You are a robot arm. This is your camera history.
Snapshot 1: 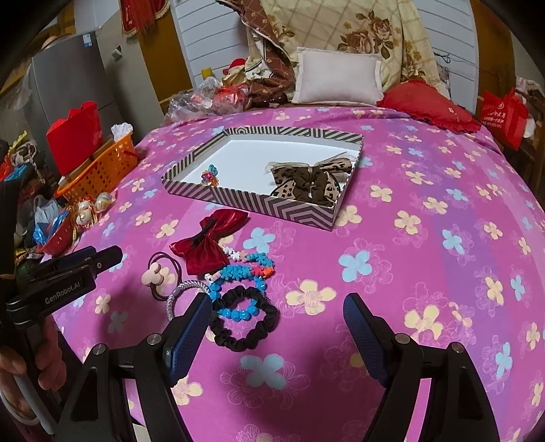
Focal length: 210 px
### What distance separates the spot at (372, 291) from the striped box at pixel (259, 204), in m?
0.17

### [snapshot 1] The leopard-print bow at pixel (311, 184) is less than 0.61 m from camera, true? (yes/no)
Yes

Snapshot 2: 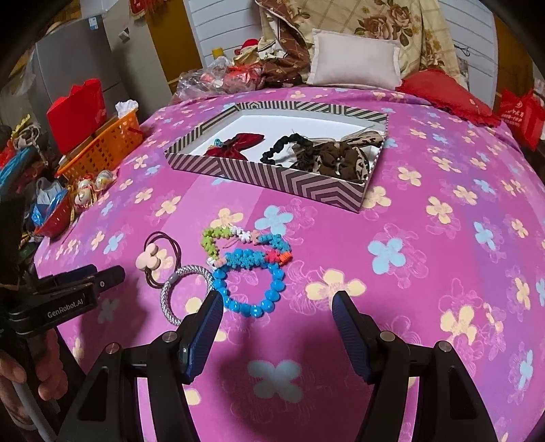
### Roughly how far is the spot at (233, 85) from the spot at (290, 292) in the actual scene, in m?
0.93

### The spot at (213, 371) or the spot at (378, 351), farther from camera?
spot at (213, 371)

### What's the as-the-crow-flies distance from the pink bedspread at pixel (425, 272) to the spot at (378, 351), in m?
0.12

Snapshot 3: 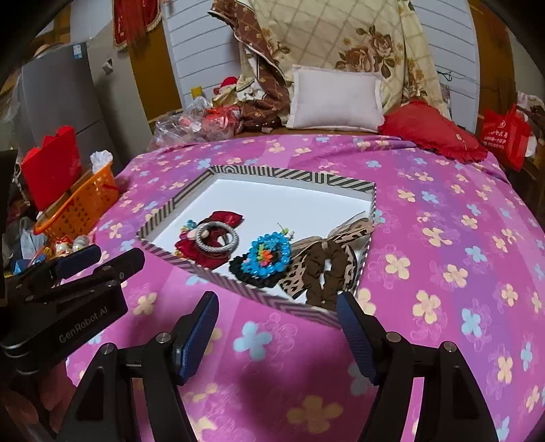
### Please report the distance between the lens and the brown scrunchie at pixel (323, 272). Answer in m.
0.21

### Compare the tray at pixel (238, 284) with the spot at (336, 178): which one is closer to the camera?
tray at pixel (238, 284)

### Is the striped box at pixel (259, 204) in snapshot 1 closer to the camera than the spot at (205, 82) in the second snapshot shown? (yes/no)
Yes

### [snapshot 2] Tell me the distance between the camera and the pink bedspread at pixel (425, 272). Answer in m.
0.15

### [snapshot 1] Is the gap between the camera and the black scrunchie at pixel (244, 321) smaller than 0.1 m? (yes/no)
No

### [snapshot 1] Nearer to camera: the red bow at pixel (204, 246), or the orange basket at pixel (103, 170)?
red bow

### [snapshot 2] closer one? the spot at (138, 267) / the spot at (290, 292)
spot at (290, 292)

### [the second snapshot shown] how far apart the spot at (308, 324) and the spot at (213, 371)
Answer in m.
0.08

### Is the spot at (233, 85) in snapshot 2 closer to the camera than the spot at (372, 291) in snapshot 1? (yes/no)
No

